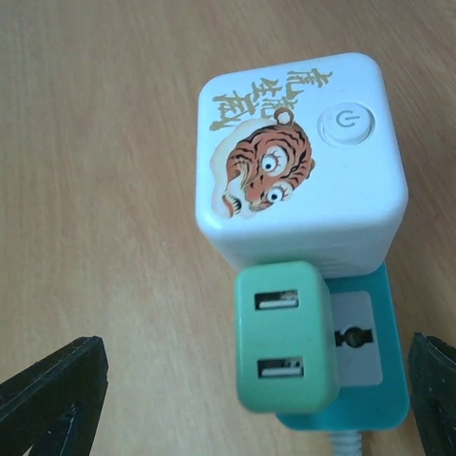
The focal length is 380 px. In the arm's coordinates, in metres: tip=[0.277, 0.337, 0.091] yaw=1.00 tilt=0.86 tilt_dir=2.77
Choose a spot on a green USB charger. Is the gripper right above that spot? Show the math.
Green USB charger: pixel (287, 372)
Going straight down, the gripper lands at: (260, 358)
Offset right in the image ≈ 0.007 m
Offset up in the image ≈ -0.004 m
Image right, in the arm's axes = (cos(yaw), sin(yaw)) = (cos(1.00), sin(1.00)) = (0.540, 0.841)
Image up, in the arm's axes = (-sin(yaw), cos(yaw)) = (-0.841, 0.540)
Move = offset right · image right + offset up · image up = 0.007 · (0.540, 0.841) + (-0.004) · (-0.841, 0.540) = (0.007, 0.004) m
New position = tip + move = (0.277, 0.337) + (0.007, 0.004) = (0.284, 0.341) m
Distance to move = √(0.007² + 0.004²) = 0.008 m
Lined up (within 0.02 m)? 0.008 < 0.02, so yes
